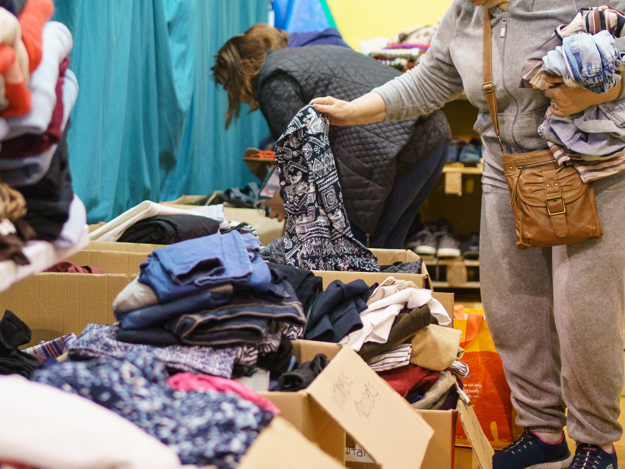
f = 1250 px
Compute the depth of the orange shopping bag at pixel (484,379) in camera coordinates. Tell me briefly.
Maybe 11.5 ft.

what depth is the pile of folded clothing at pixel (14,456) at
Tell me briefly.
Depth: 5.4 ft.

If I drew a straight line from the cardboard box at pixel (59,302) to the brown leather crossbody bag at pixel (541,184), how long would it be? Tell me briefly.
About 4.0 ft apart.

distance from camera to the brown leather crossbody bag at pixel (541,184)? Answer in a sentence.
That's 10.0 ft.

